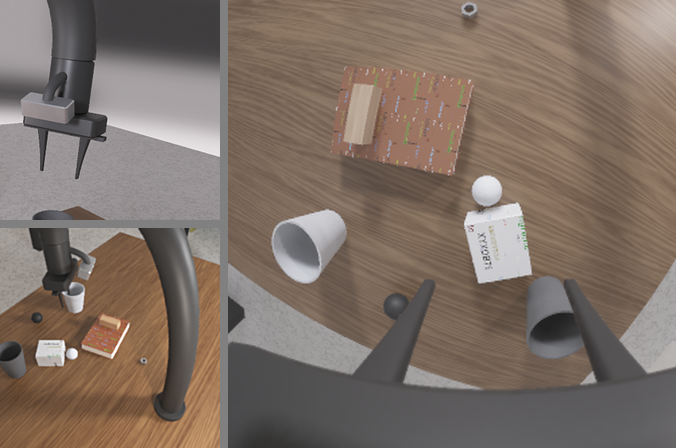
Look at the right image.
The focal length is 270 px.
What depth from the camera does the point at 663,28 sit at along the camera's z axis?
234 millimetres

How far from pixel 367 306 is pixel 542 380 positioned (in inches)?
14.20

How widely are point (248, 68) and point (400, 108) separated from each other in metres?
0.340

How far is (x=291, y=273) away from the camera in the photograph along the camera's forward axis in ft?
1.106

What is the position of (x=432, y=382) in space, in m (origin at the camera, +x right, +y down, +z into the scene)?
(-0.170, 1.077, 1.653)

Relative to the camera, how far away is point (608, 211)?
0.335m

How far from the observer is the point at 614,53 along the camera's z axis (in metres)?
0.265

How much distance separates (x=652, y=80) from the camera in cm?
26.5

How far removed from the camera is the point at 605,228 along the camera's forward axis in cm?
34.4

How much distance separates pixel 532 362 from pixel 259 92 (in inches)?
26.72

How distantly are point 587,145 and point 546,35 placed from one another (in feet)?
0.515

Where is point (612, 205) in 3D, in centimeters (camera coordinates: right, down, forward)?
(22.3, -2.6, 33.2)

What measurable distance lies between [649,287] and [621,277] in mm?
67

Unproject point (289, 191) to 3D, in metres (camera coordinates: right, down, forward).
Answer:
(-0.272, -0.053, 0.398)

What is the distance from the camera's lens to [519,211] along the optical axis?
0.315 meters

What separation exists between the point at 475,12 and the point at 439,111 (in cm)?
14.3

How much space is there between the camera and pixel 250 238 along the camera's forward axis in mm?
446

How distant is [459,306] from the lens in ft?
1.368
